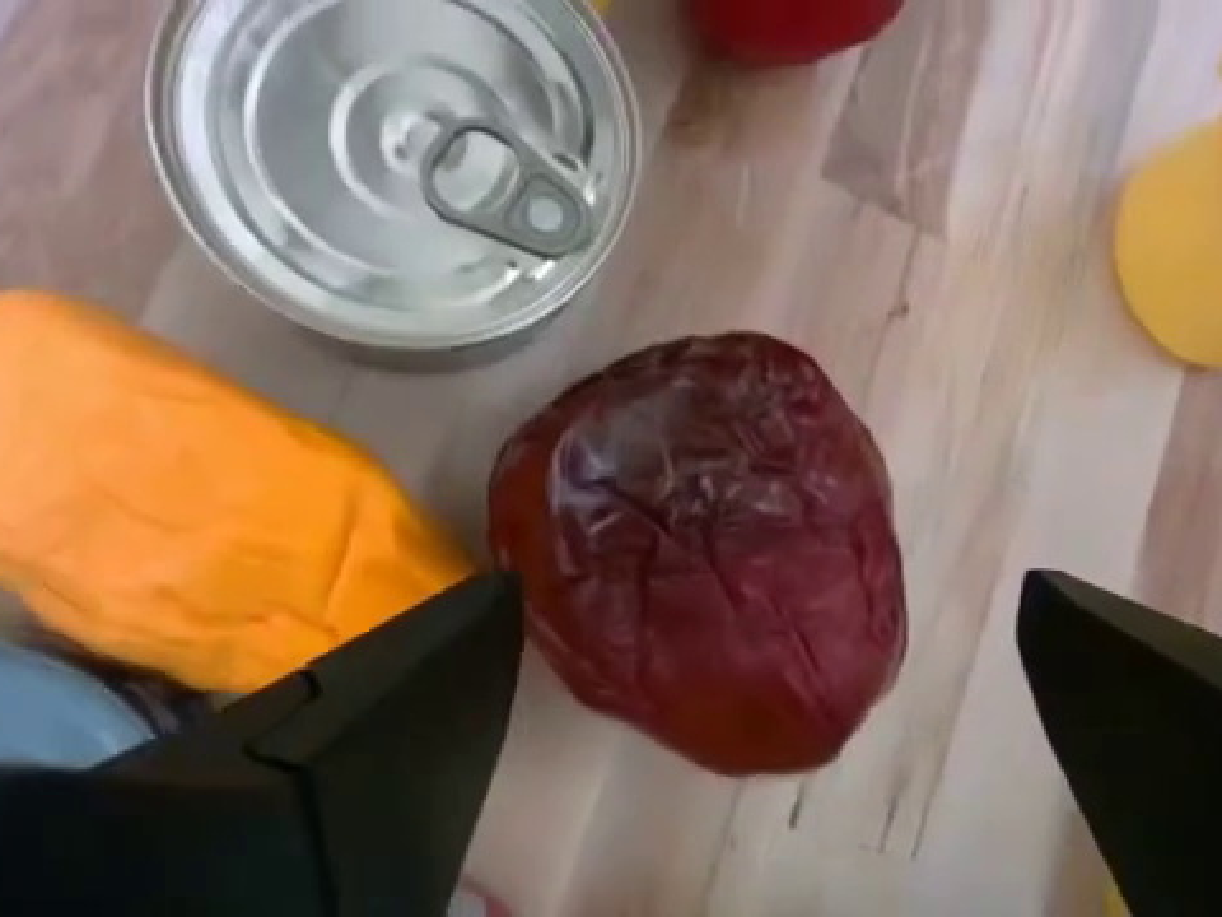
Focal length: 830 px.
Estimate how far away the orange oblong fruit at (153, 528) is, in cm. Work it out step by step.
Real span ≈ 5.2 cm
Endpoints: (88, 651), (231, 384)
Span in pixels = √((231 − 88)² + (651 − 384)²) = 303 px
Distance from the camera = focal length × real span ÷ span in pixels = 830 × 5.2 ÷ 303 = 14.2 cm
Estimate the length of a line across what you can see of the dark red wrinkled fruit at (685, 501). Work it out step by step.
Real span ≈ 8.5 cm
Endpoints: (623, 357), (802, 770)
Span in pixels = √((802 − 623)² + (770 − 357)²) = 450 px
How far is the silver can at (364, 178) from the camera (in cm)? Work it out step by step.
Real span ≈ 8.6 cm
Endpoints: (161, 178), (635, 178)
Span in pixels = 635 − 161 = 474 px
Distance from the camera = focal length × real span ÷ span in pixels = 830 × 8.6 ÷ 474 = 15.1 cm
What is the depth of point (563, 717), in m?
0.19
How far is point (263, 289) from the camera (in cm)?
15.1
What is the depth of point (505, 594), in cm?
9.8
